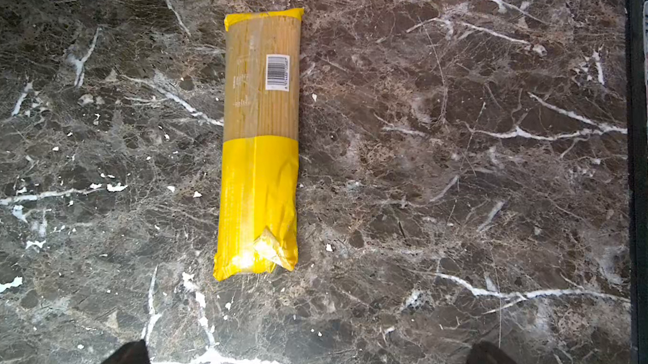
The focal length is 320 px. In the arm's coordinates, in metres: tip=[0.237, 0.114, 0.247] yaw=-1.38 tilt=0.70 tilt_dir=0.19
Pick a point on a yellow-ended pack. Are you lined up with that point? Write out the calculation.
Yellow-ended pack: at (257, 238)
Where the gripper would land if lowered straight down: (301, 286)
Error right in the picture ≈ -0.042 m
Error up in the picture ≈ 0.043 m
Picture right, in the arm's axes = (cos(yaw), sin(yaw)) = (cos(-1.38), sin(-1.38)) = (0.190, -0.982)
Picture up, in the arm's axes = (-sin(yaw), cos(yaw)) = (0.982, 0.190)
Move = error right * picture right + error up * picture up = -0.042 * (0.190, -0.982) + 0.043 * (0.982, 0.190) = (0.034, 0.049) m
New position = tip + move = (0.237, 0.114) + (0.034, 0.049) = (0.271, 0.163) m
Length of the move = sqrt(0.034^2 + 0.049^2) = 0.060 m
Lined up (within 0.02 m)? 0.060 >= 0.02, so no
